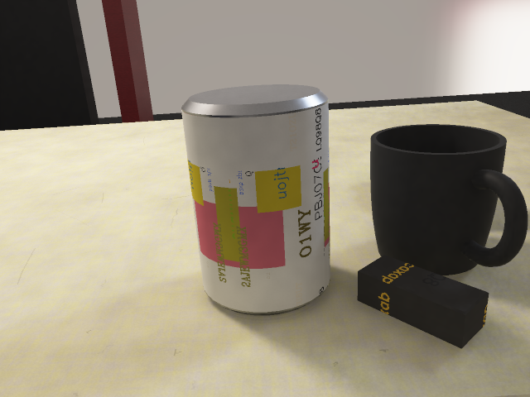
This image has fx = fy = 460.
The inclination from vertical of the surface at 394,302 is 0°.
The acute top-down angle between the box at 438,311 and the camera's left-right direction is 47°.
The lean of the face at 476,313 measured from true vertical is 0°.
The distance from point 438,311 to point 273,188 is 4 in.
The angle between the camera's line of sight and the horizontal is 21°.
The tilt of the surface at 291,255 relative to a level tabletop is 90°.
